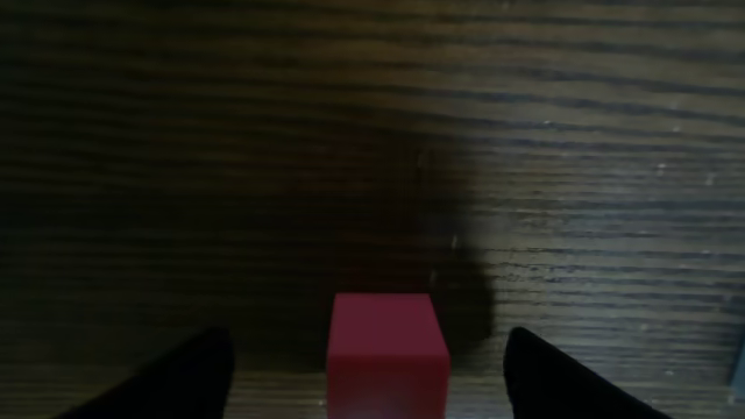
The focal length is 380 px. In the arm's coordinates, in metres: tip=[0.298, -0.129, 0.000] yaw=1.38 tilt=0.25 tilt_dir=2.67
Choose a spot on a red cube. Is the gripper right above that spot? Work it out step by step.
Red cube: pixel (389, 356)
Where the gripper would land: (365, 350)
Offset right in the picture ≈ 0.005 m
Offset up in the picture ≈ 0.009 m
Picture right, in the arm's axes = (cos(yaw), sin(yaw)) = (cos(1.38), sin(1.38)) = (0.190, 0.982)
Picture up, in the arm's axes = (-sin(yaw), cos(yaw)) = (-0.982, 0.190)
Move = offset right · picture right + offset up · picture up = 0.005 · (0.190, 0.982) + 0.009 · (-0.982, 0.190) = (-0.008, 0.007) m
New position = tip + move = (0.298, -0.129) + (-0.008, 0.007) = (0.290, -0.122) m
Distance to move = √((-0.008)² + 0.007²) = 0.011 m
Lined up (within 0.02 m)? 0.011 < 0.02, so yes
